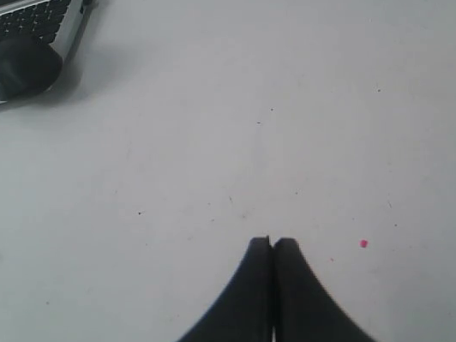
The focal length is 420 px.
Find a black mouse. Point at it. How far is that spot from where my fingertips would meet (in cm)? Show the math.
Where the fingertips would meet: pixel (273, 268), depth ≈ 12.0 cm
Black mouse: pixel (27, 65), depth ≈ 38.9 cm
Ahead = object depth − fingertip depth = 38.9 − 12.0 = 26.9 cm
Right of the fingertips ≈ -22.1 cm
Down from the fingertips ≈ -11.4 cm
Straight-line distance = √(ahead² + right² + down²) = √(26.9² + (-22.1)² + (-11.4)²) = 36.6 cm
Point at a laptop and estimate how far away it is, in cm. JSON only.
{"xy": [41, 3], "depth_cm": 52.5}
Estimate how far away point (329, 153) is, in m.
0.284
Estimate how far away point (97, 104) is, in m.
0.391
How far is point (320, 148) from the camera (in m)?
0.289
